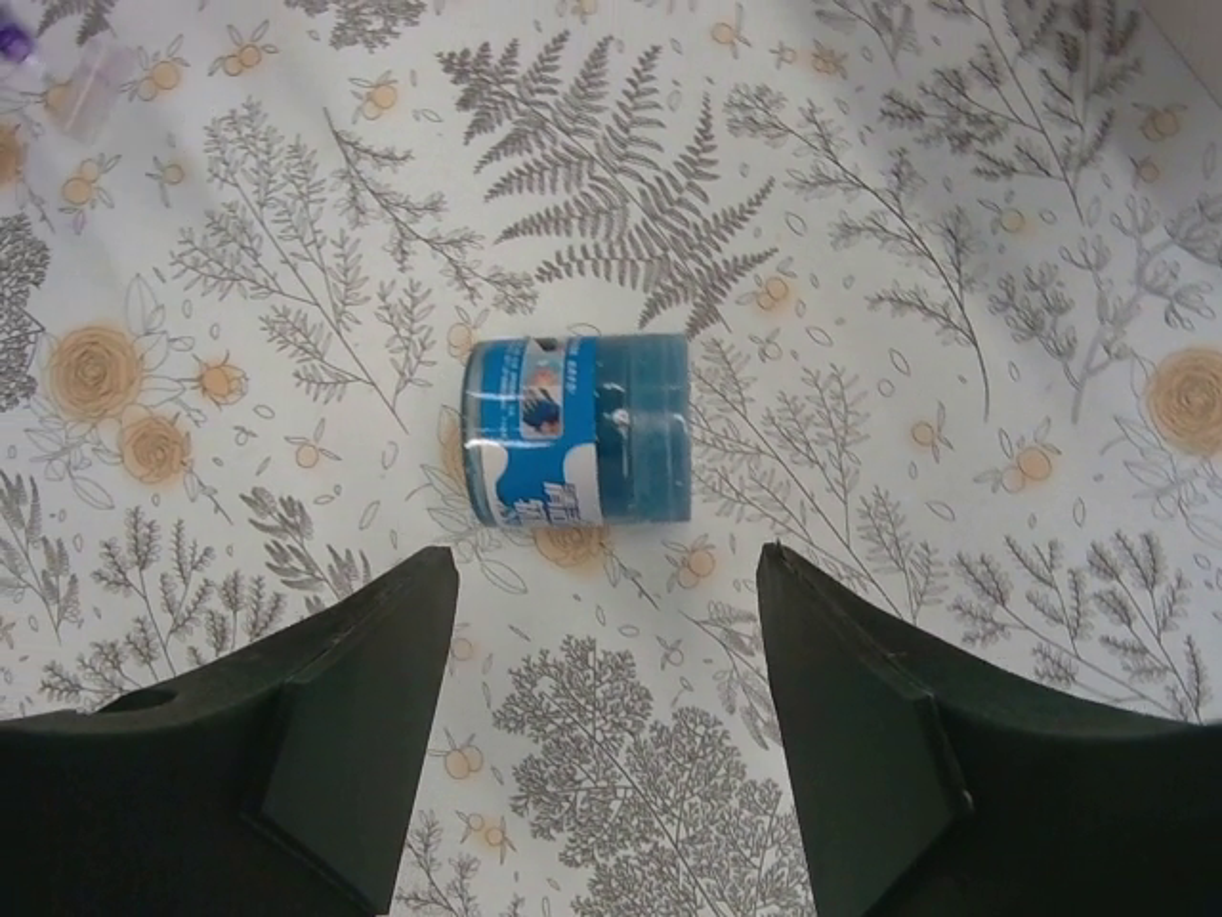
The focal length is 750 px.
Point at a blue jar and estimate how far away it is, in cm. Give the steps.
Pixel: (575, 421)
Edges: (463, 435), (688, 427)
Span in pixels = √((688 − 463)² + (435 − 427)²) = 225 px
True span ≈ 6.9 cm
Distance = focal length × true span / span in pixels = 750 × 6.9 / 225 = 23.0 cm
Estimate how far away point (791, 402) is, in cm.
28.7
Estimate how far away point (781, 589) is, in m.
0.13
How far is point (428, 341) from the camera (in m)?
0.30
